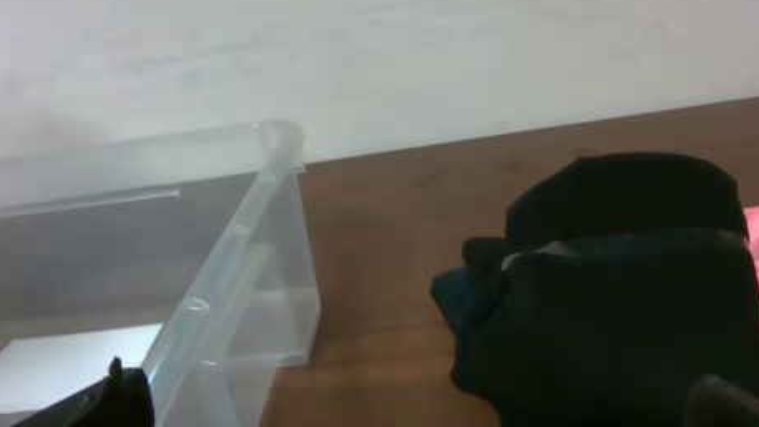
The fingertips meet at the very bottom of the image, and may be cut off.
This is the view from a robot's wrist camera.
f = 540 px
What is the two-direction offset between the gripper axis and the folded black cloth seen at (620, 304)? Right by 3.3 inches; down by 2.1 inches
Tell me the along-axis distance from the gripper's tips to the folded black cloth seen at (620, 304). Around 4.5 inches
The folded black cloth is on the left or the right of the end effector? Right
